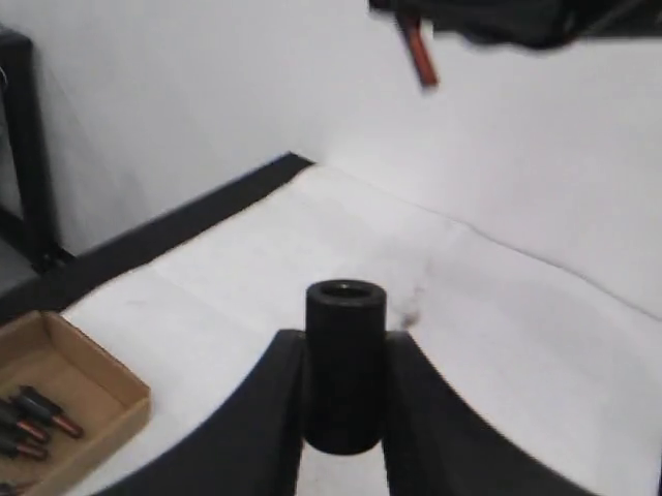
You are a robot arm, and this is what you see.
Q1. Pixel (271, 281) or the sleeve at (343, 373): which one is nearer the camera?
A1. The closer one is the sleeve at (343, 373).

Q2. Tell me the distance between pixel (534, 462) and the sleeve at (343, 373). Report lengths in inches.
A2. It comes to 1.6 inches.

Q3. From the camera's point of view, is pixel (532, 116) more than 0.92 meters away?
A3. Nope

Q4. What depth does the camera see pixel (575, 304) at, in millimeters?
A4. Roughly 656 millimeters from the viewpoint.

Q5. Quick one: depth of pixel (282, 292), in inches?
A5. 24.0 inches or so.

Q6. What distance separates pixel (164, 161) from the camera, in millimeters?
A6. Around 1049 millimeters.

